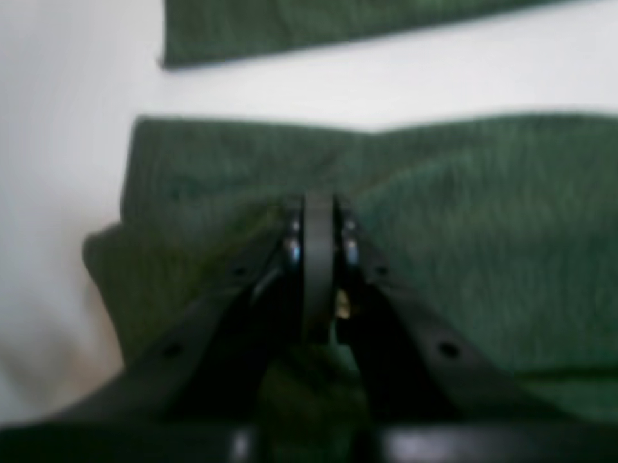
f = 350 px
Along the camera's viewing axis, point (49,94) is 24.2 cm out.
From the camera's viewpoint, the farther of point (228,33) and point (475,288) is point (228,33).
In this photo, of point (418,68) and point (586,443), the one closer to the camera is point (586,443).
From the look of it, point (65,253) is 22.3 cm from the camera.
Point (47,381) has a depth from the camera of 21.3 cm.
Point (49,94) lies at a distance from point (47,381) of about 18.9 cm.
